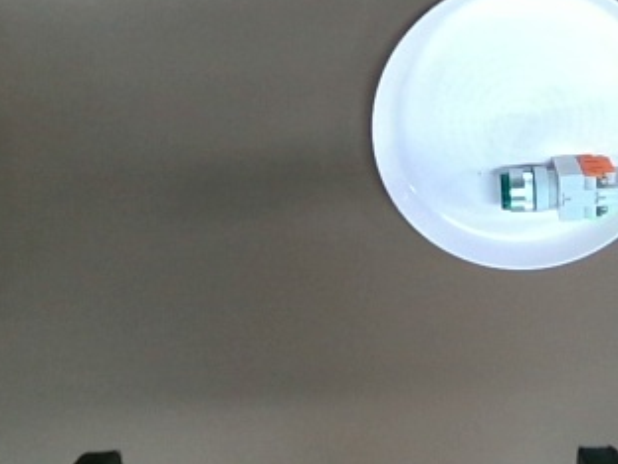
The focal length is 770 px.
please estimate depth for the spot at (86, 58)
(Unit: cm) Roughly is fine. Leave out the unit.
50
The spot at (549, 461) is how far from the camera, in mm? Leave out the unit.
559
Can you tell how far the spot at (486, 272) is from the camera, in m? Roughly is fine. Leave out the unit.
0.51
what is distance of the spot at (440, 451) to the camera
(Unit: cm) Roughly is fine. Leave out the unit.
57
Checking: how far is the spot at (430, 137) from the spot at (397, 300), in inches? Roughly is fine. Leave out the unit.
5
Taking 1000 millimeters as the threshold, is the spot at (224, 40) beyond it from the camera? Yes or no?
No.
